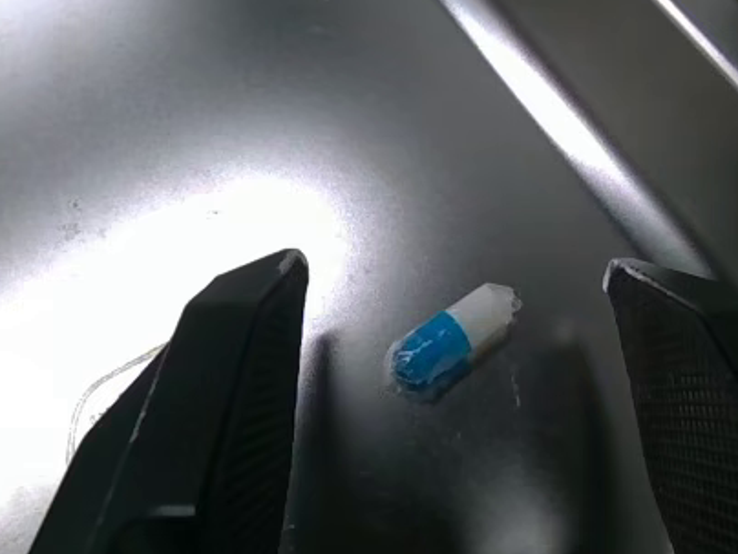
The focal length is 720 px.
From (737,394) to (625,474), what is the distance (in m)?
0.047

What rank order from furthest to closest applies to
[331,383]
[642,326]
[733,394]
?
[331,383]
[642,326]
[733,394]

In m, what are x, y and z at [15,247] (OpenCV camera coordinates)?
(-0.060, -0.005, 0.123)

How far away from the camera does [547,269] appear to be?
4.78 inches

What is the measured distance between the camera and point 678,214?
0.399 ft

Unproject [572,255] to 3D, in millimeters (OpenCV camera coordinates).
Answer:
(35, -4, 122)

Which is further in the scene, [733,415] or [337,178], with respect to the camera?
[337,178]

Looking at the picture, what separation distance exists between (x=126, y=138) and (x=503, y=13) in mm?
77

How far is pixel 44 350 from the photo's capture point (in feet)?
0.383

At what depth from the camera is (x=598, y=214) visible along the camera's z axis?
12.5cm

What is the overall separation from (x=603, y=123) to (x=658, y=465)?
6.5 cm

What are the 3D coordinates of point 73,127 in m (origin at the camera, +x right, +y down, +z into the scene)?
(-0.054, -0.028, 0.132)

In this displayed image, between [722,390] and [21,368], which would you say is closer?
[722,390]

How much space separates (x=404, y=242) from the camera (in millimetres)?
123

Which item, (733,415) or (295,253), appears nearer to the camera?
(733,415)

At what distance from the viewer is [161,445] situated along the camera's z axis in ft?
0.211

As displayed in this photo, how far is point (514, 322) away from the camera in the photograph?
4.61 inches

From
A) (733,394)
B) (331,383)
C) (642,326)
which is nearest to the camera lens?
(733,394)

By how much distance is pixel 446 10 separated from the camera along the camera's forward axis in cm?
14.2

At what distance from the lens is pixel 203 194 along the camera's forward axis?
126 millimetres

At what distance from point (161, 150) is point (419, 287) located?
53 millimetres

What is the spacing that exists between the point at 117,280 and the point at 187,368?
2.21 inches
